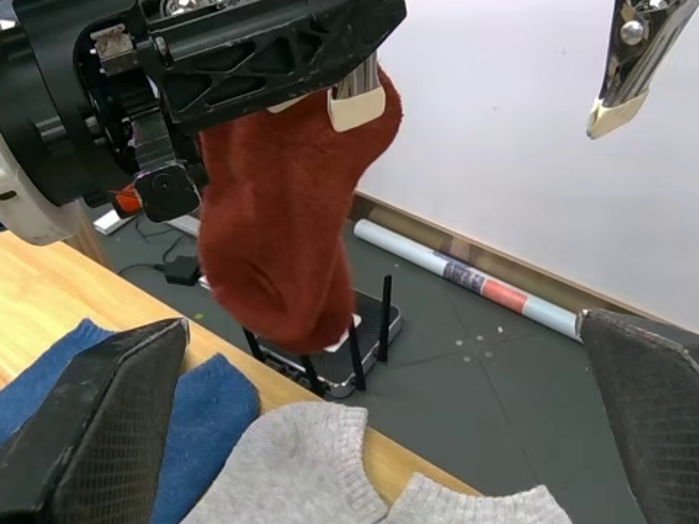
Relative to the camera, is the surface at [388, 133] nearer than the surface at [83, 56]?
no
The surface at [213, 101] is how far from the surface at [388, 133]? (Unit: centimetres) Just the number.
9
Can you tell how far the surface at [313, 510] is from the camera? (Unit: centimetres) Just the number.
29
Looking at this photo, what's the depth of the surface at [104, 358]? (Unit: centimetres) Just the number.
8
